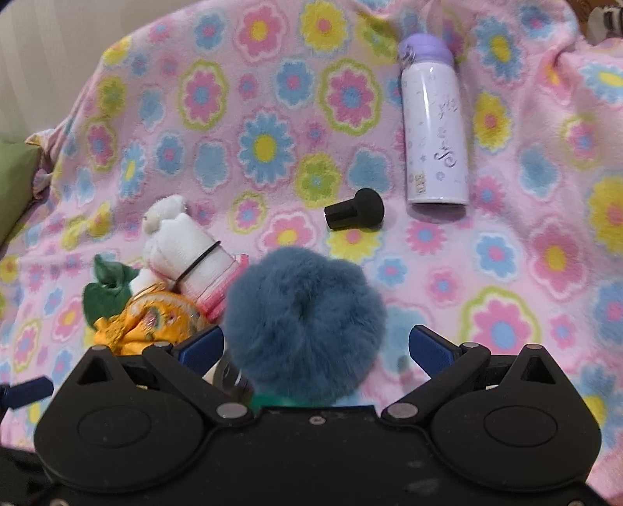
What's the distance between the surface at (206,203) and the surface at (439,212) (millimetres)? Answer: approx. 259 millimetres
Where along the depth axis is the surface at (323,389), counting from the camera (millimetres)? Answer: approx. 150 millimetres
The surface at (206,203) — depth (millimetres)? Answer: approx. 322 millimetres
